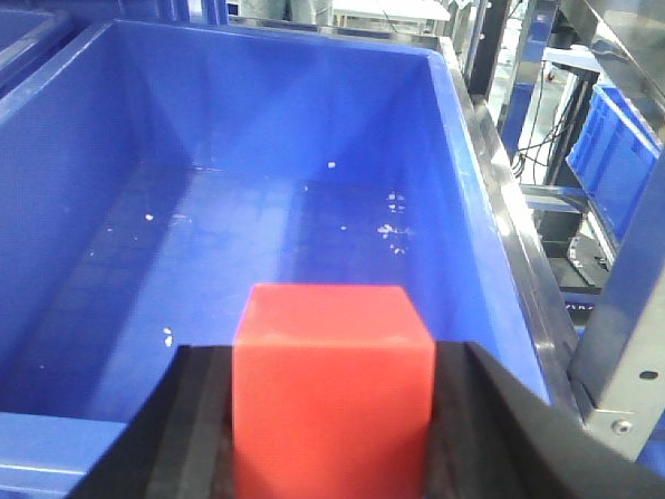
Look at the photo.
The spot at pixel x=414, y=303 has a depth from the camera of 0.510 m.
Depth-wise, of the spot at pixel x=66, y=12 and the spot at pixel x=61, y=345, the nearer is the spot at pixel x=61, y=345.
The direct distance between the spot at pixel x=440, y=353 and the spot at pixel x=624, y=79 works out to 0.623 m.
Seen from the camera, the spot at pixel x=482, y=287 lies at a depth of 0.301 m.
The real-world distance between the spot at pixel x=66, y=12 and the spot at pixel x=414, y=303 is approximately 0.464 m.
